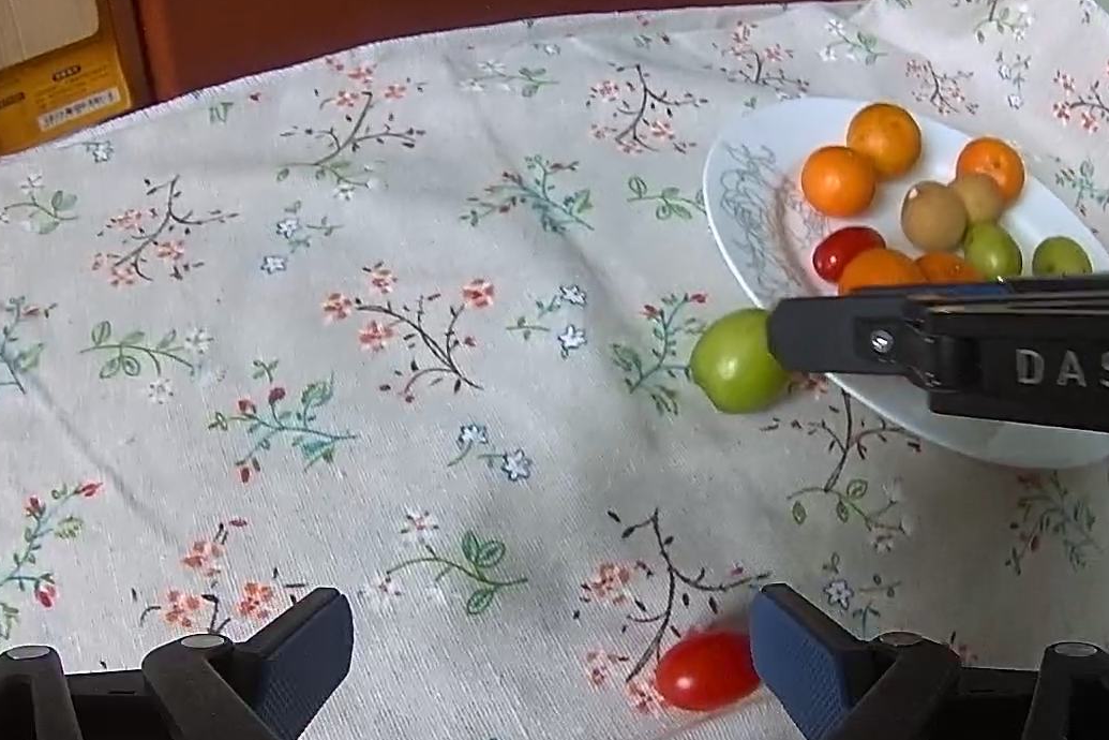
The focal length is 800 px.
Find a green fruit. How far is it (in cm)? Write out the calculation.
Pixel: (734, 366)
Endpoints: (719, 318), (752, 411)
Span in the image = sqrt((752 - 719)^2 + (411 - 318)^2) = 99 px
Real span: about 2.9 cm
Distance = focal length * real span / span in the image = 800 * 2.9 / 99 = 23.4 cm
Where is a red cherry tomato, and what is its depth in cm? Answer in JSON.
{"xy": [704, 670], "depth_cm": 17.7}
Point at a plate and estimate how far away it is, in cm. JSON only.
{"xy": [764, 225], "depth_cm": 28.0}
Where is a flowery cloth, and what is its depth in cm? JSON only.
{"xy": [365, 322], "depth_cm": 24.7}
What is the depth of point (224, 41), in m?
0.29
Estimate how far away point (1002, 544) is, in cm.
22.0
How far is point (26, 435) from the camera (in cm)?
20.5
